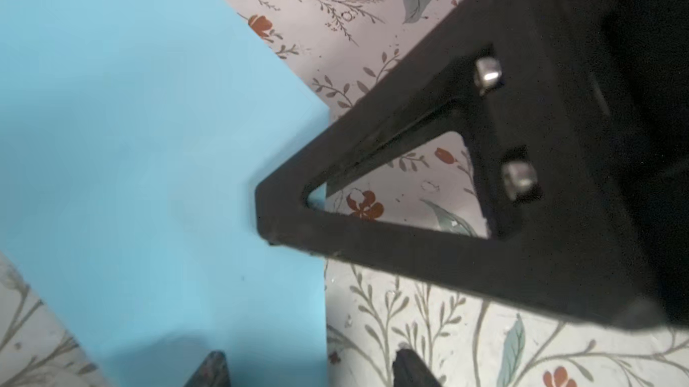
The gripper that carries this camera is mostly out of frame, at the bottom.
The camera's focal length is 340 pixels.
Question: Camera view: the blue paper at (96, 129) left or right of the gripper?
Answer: Left.

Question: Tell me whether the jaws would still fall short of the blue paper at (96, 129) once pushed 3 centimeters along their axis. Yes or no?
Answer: Yes.

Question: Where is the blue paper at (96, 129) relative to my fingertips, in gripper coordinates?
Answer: Left by 7.8 centimeters; up by 4.7 centimeters; forward by 5.7 centimeters.

